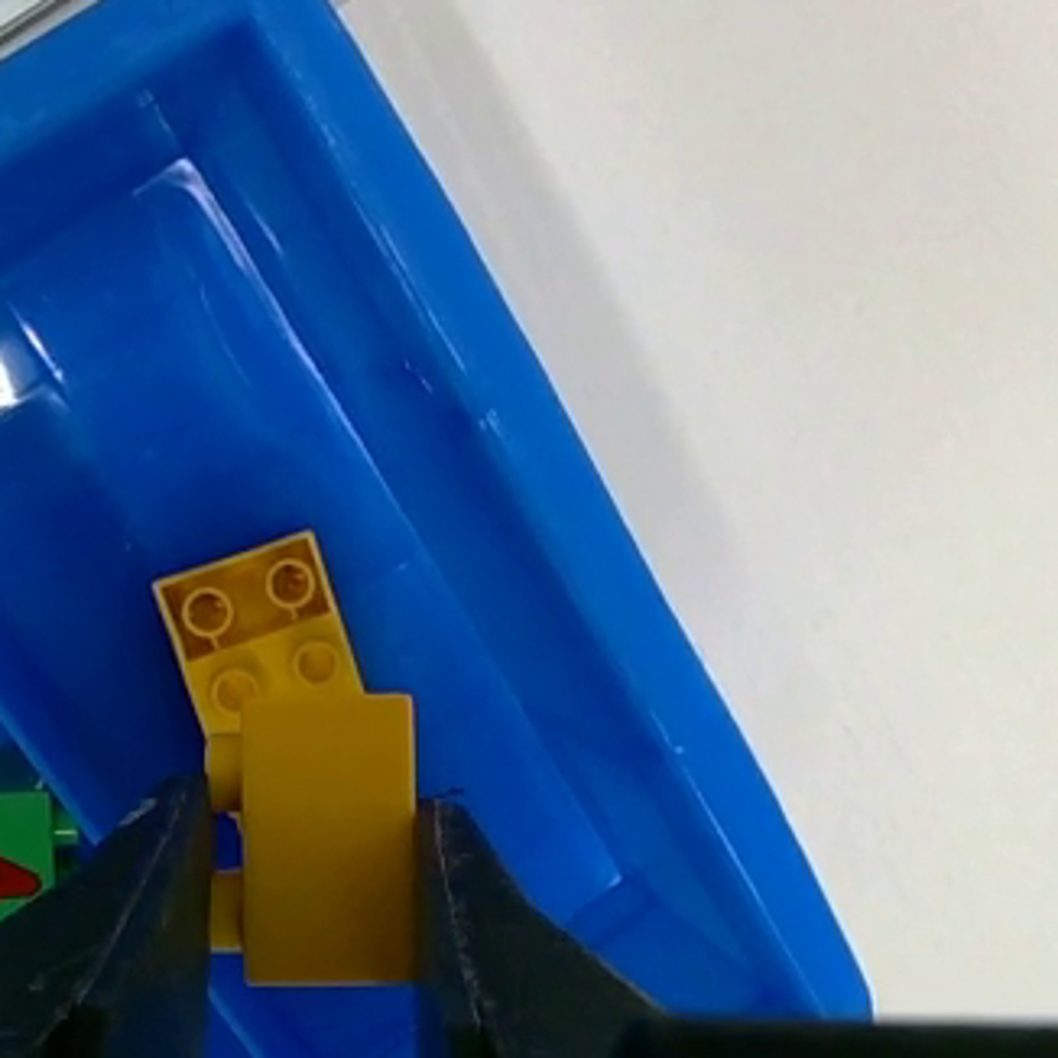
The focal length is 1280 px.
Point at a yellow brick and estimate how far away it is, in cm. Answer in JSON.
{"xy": [326, 816], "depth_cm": 14.3}
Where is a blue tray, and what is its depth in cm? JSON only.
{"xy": [60, 313], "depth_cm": 23.7}
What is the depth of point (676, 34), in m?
0.26
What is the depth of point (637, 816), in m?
0.24
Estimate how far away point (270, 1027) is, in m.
0.25
